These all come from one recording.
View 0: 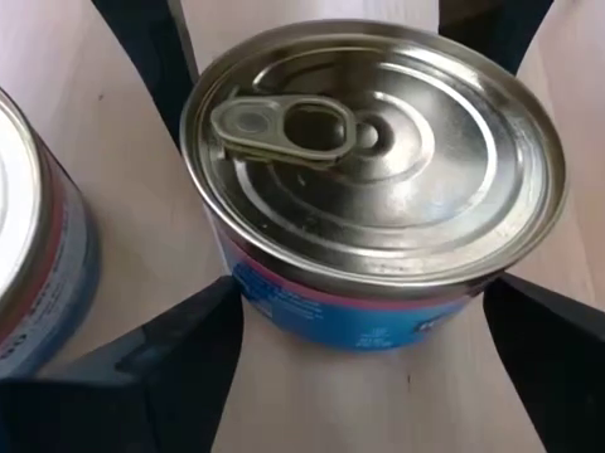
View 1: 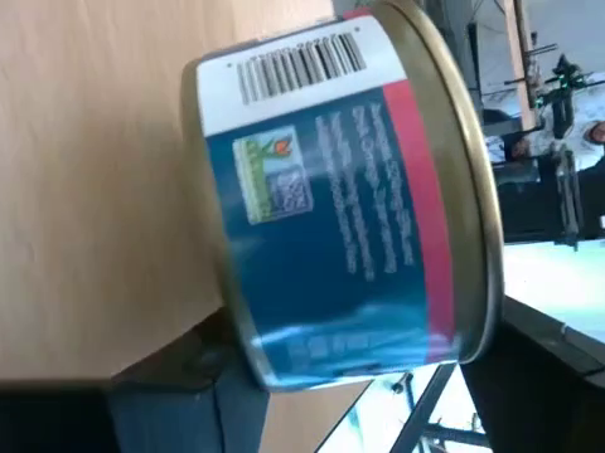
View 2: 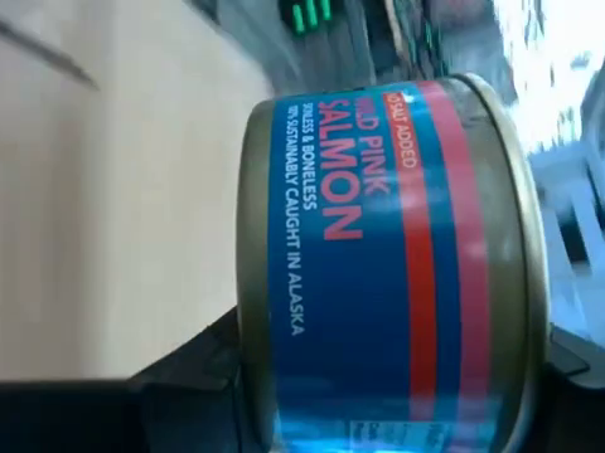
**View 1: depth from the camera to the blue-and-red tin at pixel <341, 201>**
66 millimeters

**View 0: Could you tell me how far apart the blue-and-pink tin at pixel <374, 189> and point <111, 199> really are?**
102 millimeters

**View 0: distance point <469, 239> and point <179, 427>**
65 millimeters

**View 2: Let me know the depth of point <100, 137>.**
412 millimeters

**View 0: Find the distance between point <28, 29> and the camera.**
174 millimeters

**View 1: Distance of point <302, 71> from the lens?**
73 millimeters

